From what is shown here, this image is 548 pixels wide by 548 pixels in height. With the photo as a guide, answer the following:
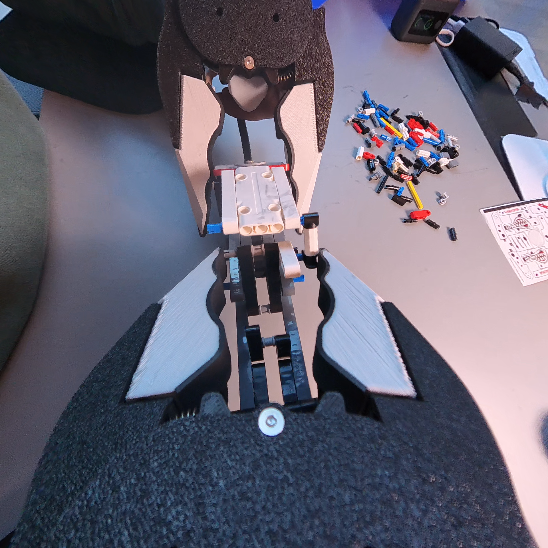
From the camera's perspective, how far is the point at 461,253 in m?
0.275

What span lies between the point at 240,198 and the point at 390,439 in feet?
0.400

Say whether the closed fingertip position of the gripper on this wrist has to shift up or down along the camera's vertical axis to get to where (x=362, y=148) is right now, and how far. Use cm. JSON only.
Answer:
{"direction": "up", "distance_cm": 14.3}

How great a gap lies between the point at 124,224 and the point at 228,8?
0.176 metres

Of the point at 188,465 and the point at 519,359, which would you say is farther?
the point at 519,359

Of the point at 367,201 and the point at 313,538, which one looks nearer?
the point at 313,538

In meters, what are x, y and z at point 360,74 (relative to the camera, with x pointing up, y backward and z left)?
(0.302, -0.347, -0.130)

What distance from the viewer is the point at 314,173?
174 millimetres

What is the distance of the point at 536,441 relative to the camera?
219 mm

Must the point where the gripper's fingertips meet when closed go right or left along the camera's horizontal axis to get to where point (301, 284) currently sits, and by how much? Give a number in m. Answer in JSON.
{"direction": "right", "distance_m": 0.027}

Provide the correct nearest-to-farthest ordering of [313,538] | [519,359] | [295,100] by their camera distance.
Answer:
[313,538]
[295,100]
[519,359]

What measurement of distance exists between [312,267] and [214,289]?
6.2 centimetres

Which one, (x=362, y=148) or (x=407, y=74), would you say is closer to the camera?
(x=362, y=148)

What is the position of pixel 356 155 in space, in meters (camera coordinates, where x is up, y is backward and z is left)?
(0.150, -0.290, -0.105)

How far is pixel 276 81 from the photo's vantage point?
5.69 inches

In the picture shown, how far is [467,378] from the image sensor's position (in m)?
0.227

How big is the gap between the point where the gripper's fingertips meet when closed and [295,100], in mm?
100

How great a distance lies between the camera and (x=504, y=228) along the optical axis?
29.8 centimetres

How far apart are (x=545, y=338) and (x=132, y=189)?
47.1 centimetres

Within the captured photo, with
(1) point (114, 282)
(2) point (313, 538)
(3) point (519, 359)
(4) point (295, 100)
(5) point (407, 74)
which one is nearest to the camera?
(2) point (313, 538)

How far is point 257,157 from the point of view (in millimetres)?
266

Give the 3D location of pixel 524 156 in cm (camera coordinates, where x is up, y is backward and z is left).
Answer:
(17.8, -34.9, -38.1)

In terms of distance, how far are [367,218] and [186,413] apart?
0.863ft

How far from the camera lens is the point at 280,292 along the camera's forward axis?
0.141m

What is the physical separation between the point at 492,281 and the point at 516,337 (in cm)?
6.4

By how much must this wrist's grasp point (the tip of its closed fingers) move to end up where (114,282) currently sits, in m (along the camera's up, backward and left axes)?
(-0.022, -0.046, 0.138)

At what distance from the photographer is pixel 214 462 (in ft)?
0.149
